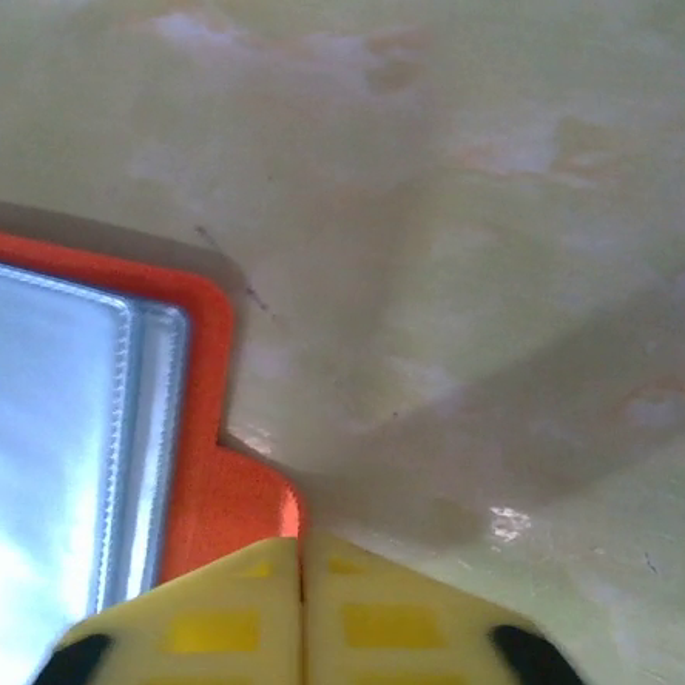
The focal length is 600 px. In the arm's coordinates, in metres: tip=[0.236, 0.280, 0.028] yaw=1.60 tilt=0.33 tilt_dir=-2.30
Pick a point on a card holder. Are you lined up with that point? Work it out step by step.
Card holder: pixel (10, 395)
Where the gripper would land: (321, 514)
Gap right in the image ≈ -0.054 m
Gap up in the image ≈ 0.023 m
Image right, in the arm's axes = (cos(yaw), sin(yaw)) = (cos(1.60), sin(1.60)) = (-0.029, 1.000)
Image up, in the arm's axes = (-sin(yaw), cos(yaw)) = (-1.000, -0.029)
Move = gap right × image right + gap up × image up = -0.054 × (-0.029, 1.000) + 0.023 × (-1.000, -0.029) = (-0.021, -0.055) m
Target = tip + move = (0.236, 0.280) + (-0.021, -0.055) = (0.215, 0.225) m
Distance to move = √((-0.021)² + (-0.055)²) = 0.059 m
Lined up (within 0.02 m)? 0.059 ≥ 0.02, so no
